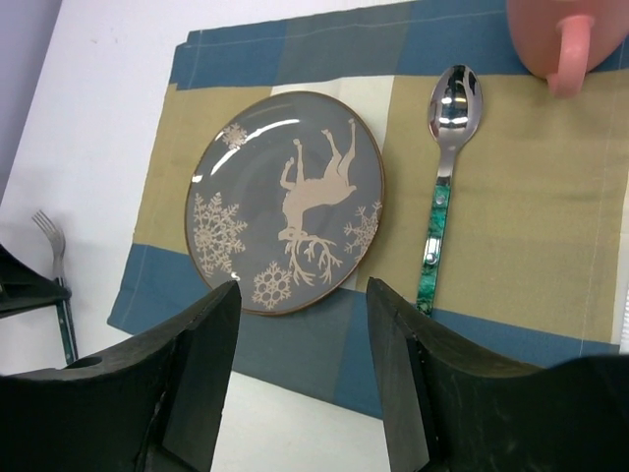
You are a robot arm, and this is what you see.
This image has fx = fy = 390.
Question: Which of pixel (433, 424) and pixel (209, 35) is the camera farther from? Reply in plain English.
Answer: Pixel (209, 35) is further away.

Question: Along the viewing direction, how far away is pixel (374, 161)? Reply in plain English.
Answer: Roughly 328 millimetres from the viewpoint.

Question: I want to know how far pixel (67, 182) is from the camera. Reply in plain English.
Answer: 545 millimetres, roughly.

